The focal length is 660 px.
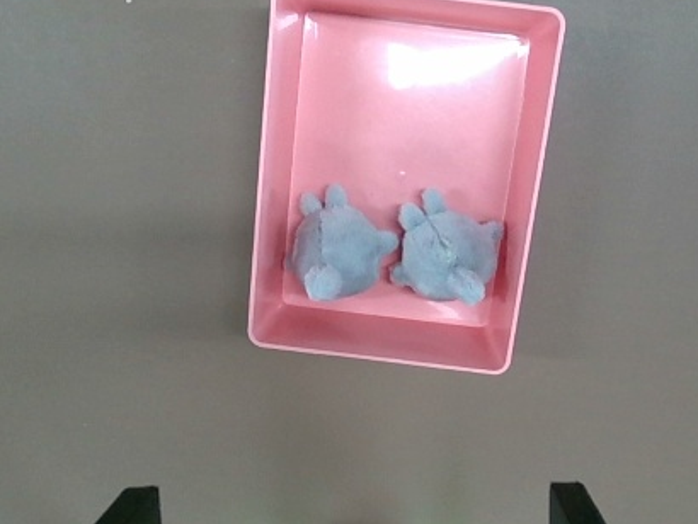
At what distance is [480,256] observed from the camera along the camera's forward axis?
0.631m

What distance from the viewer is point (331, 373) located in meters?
0.719

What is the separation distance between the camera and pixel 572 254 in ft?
2.166

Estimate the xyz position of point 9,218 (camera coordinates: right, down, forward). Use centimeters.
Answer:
(-35.5, -4.6, 71.5)

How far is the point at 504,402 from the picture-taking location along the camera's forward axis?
2.318 feet

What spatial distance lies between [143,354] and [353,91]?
0.364m

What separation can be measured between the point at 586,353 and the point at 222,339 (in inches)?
15.36

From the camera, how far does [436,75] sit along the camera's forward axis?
63.3cm

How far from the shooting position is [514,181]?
2.079ft

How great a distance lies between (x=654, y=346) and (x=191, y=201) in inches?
19.95

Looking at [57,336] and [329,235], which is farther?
[57,336]

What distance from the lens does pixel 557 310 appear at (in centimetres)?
67.6

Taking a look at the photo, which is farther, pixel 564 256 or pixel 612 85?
pixel 564 256

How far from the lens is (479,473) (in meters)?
0.730

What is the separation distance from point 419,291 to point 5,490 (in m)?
0.550

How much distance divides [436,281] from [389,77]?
204mm

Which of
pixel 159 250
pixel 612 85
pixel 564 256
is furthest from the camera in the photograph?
pixel 159 250

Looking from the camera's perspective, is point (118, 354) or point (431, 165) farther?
point (118, 354)

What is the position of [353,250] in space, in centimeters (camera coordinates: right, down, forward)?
(0.5, -1.1, 62.1)

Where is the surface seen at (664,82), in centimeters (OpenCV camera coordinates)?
(30.4, -17.3, 60.9)

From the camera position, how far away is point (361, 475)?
0.745 m

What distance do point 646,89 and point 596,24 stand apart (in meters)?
0.079

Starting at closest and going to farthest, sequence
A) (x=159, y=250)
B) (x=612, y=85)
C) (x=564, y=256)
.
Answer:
1. (x=612, y=85)
2. (x=564, y=256)
3. (x=159, y=250)
